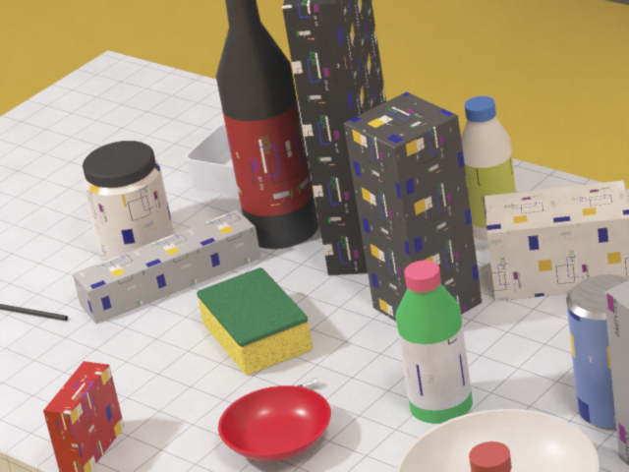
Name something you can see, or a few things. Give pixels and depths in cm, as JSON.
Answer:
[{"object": "box", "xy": [166, 265], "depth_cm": 209.3}]

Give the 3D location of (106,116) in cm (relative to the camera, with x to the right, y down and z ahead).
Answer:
(-24.3, -14.0, 246.2)

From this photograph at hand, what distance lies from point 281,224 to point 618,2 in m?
2.36

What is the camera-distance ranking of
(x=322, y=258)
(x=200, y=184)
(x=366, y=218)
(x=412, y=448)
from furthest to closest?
1. (x=200, y=184)
2. (x=322, y=258)
3. (x=366, y=218)
4. (x=412, y=448)

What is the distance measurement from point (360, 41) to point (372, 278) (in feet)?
0.78

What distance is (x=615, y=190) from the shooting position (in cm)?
200.3

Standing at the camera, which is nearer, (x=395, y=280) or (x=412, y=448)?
(x=412, y=448)

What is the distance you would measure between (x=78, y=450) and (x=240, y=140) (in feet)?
1.30

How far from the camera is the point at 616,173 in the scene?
12.398 ft

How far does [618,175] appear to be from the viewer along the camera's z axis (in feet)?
12.38

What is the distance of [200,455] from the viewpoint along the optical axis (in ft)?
6.15

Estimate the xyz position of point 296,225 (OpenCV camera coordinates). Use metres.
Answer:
(-0.019, -0.011, 2.144)

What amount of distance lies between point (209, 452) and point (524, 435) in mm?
284

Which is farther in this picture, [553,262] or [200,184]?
[200,184]

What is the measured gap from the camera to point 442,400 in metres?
1.85

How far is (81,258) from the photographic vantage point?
2.20 m

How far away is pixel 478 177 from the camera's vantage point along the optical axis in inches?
81.49

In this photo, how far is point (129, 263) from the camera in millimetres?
2097
